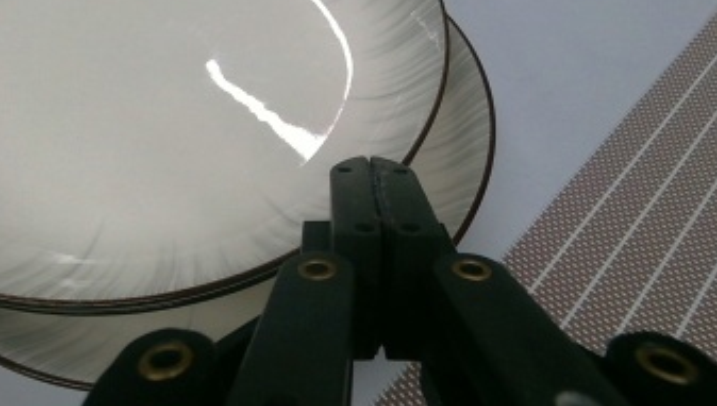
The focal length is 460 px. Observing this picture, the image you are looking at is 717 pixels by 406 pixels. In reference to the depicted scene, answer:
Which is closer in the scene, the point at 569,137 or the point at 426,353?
the point at 426,353

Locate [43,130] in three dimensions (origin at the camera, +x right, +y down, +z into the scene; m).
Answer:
(-0.114, -0.026, 0.159)

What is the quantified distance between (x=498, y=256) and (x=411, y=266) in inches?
3.29

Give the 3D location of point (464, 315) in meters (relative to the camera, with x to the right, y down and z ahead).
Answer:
(0.014, 0.015, 0.063)

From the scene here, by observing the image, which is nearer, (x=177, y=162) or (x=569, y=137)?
(x=177, y=162)

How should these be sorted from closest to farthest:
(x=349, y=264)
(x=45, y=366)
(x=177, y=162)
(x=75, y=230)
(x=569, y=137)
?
(x=349, y=264)
(x=45, y=366)
(x=75, y=230)
(x=177, y=162)
(x=569, y=137)

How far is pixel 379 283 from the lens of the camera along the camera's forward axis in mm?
82

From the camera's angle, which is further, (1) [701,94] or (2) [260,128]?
(1) [701,94]

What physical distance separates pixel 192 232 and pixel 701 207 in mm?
172

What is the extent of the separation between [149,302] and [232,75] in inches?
4.08

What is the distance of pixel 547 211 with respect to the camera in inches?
6.43

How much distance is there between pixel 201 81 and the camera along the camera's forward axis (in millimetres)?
173

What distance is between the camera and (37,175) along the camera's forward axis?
0.150m

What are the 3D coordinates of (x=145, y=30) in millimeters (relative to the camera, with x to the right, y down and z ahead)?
(-88, -71, 183)

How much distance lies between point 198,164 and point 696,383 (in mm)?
143

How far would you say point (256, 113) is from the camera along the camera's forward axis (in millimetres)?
169

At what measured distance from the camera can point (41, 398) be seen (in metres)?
0.112

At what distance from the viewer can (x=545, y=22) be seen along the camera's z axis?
0.218 metres

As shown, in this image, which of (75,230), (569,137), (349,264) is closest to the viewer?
(349,264)

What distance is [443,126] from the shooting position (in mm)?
161

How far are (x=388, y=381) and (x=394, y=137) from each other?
0.245 ft

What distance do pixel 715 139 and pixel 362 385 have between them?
0.538 ft

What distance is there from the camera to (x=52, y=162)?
0.153 metres
